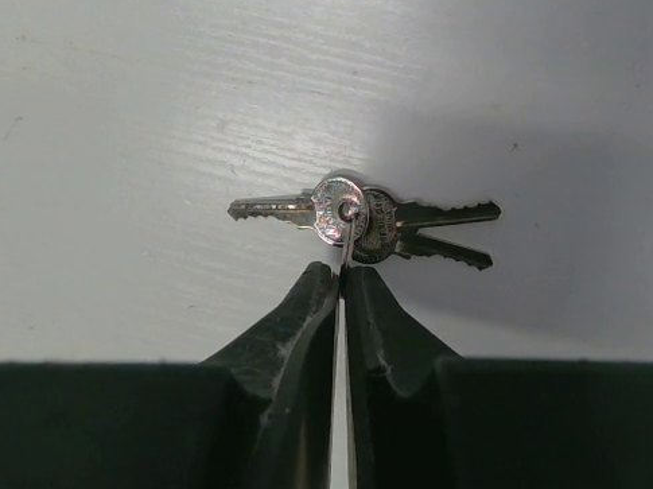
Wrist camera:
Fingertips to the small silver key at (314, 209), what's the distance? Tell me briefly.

Measured at the fingertips, my distance to the small silver key at (314, 209) is 20 millimeters.

